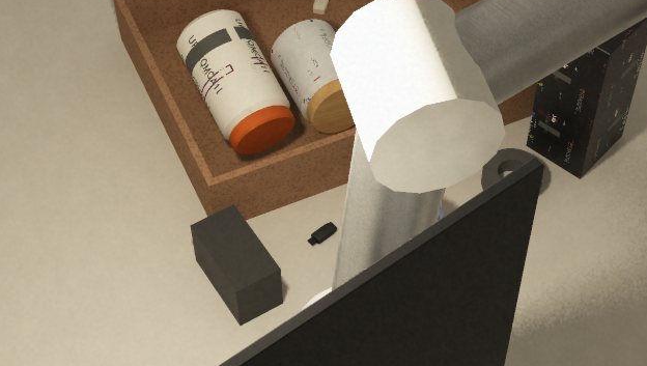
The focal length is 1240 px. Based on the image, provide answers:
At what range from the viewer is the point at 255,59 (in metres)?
1.237

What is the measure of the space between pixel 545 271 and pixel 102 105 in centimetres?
51.5

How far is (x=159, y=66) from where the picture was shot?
139.2cm

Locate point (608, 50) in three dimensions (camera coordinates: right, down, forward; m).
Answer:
(0.264, -0.123, 1.144)

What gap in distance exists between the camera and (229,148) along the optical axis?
131.7 cm

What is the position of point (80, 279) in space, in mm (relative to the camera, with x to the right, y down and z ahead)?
(-240, 95, 1221)

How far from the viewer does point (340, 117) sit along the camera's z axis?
1.306 metres

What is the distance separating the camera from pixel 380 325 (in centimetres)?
68.6

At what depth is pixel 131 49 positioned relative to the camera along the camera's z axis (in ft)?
4.512

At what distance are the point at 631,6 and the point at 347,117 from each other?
49.9 centimetres

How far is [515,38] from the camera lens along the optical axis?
78.9 centimetres

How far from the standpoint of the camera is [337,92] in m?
1.273

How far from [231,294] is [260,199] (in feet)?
0.415

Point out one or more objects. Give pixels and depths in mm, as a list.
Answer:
- plug (322, 233): 1242 mm
- jar (312, 75): 1284 mm
- USB stick (320, 2): 1440 mm

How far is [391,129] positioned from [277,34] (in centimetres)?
70.8
